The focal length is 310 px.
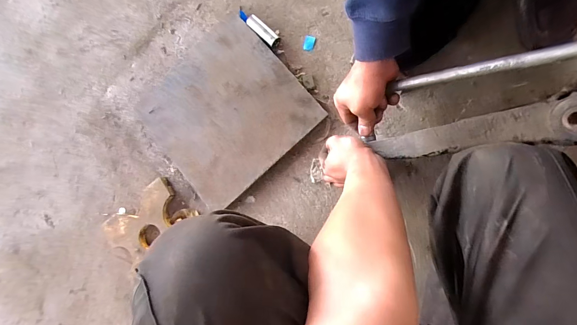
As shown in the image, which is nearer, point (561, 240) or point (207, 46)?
point (561, 240)

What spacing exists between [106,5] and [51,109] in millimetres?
273

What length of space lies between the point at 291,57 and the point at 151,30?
33.1 cm

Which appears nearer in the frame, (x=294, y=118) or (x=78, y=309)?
(x=294, y=118)

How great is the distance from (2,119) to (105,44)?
31.3 centimetres

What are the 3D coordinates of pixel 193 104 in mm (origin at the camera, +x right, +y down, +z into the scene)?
(-195, -119, 632)

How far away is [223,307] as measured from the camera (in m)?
0.18

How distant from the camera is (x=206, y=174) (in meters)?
0.62

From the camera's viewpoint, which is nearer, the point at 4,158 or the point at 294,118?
the point at 294,118

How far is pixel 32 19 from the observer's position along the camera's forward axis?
75.8 centimetres

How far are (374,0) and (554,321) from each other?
0.36m

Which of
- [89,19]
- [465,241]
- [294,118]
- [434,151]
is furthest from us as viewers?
[89,19]

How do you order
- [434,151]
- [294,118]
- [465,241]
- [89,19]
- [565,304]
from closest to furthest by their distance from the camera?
[565,304] → [465,241] → [434,151] → [294,118] → [89,19]

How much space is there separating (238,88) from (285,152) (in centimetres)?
16.3

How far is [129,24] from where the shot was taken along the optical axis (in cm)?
70.4

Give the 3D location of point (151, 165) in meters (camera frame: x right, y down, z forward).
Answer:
(-0.298, 0.007, 0.668)

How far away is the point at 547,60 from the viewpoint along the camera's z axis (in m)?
0.30

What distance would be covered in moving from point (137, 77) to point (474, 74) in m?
0.65

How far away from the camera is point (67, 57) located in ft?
2.37

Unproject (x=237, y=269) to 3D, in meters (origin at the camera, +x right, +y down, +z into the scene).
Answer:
(-0.033, 0.069, 0.197)

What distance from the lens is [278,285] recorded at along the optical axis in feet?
0.70

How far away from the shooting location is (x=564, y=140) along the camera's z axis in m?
0.34

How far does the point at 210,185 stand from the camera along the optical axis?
61.6 centimetres
